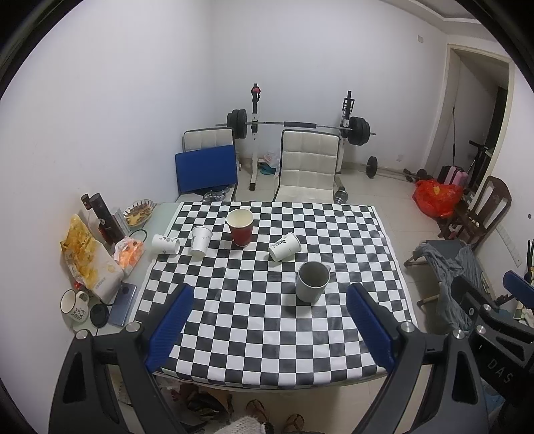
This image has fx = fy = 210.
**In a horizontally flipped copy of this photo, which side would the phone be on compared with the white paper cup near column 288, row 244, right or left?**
Right

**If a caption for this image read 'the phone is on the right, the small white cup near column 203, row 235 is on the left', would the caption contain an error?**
Yes

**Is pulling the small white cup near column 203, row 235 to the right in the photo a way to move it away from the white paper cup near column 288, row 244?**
No

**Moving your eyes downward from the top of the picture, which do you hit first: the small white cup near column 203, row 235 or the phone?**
The small white cup

